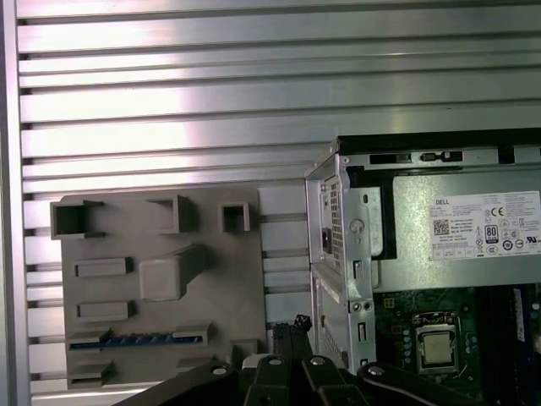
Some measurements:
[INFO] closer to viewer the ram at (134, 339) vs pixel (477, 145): Pixel (477, 145).
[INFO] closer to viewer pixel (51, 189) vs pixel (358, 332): Pixel (358, 332).
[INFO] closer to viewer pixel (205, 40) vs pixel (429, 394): Pixel (429, 394).
